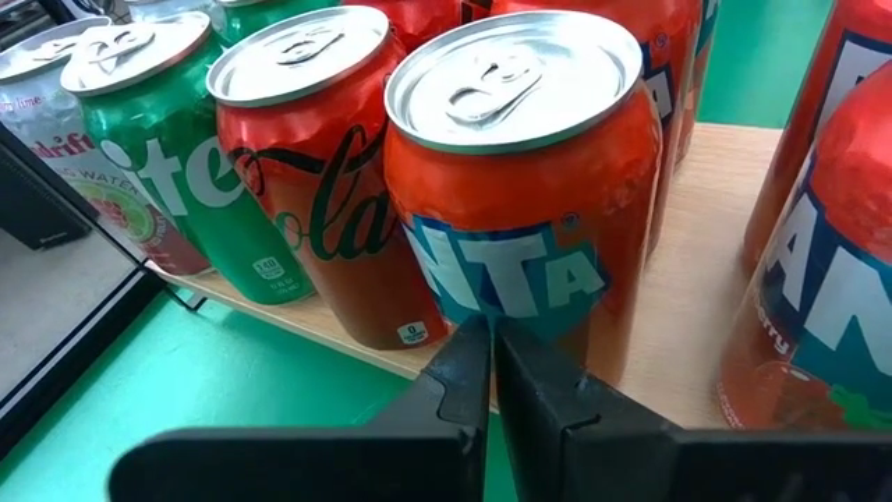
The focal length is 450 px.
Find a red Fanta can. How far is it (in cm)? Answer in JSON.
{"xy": [806, 368], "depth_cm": 10.4}
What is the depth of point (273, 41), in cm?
13.4
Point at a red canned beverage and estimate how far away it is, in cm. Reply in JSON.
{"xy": [521, 151], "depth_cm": 8.0}
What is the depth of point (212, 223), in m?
0.18
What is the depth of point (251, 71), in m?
0.12
